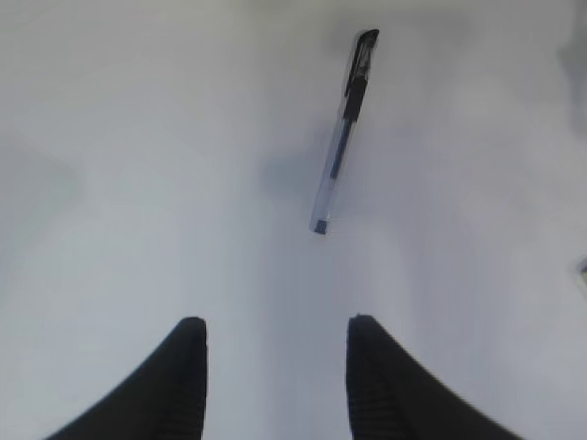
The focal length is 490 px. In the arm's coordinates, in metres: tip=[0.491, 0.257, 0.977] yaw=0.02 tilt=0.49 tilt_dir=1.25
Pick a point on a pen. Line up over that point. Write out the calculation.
Pen: pixel (360, 69)
Where the gripper would land: (218, 299)
Gap right in the picture ~ 0.095 m
Gap up in the picture ~ 0.160 m
Picture right, in the arm's axes = (cos(yaw), sin(yaw)) = (cos(0.02), sin(0.02)) = (1.000, 0.020)
Picture up, in the arm's axes = (-sin(yaw), cos(yaw)) = (-0.020, 1.000)
Move = gap right * picture right + gap up * picture up = 0.095 * (1.000, 0.020) + 0.160 * (-0.020, 1.000) = (0.092, 0.162) m
New position = tip + move = (0.491, 0.257) + (0.092, 0.162) = (0.583, 0.419) m
Length of the move = sqrt(0.092**2 + 0.162**2) = 0.186 m
Lined up before moving (within 0.02 m)? 0.186 >= 0.02, so no
